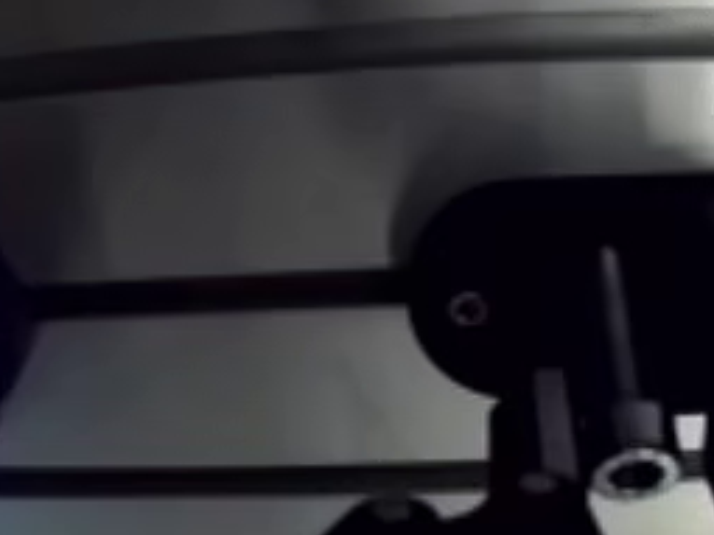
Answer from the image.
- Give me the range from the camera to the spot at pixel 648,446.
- 16.3cm
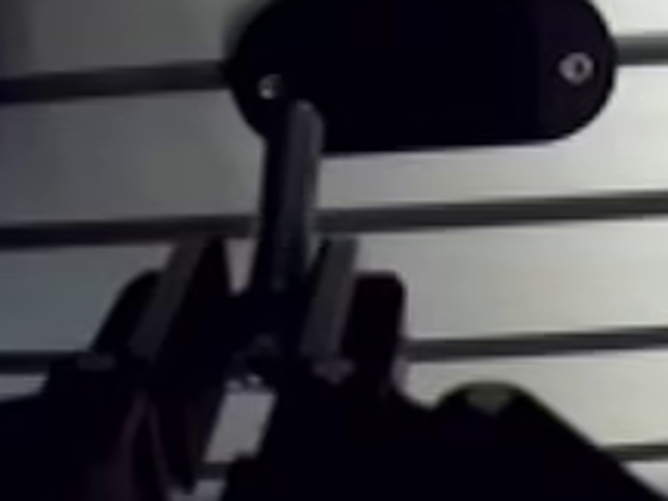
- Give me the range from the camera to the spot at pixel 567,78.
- 30.6cm
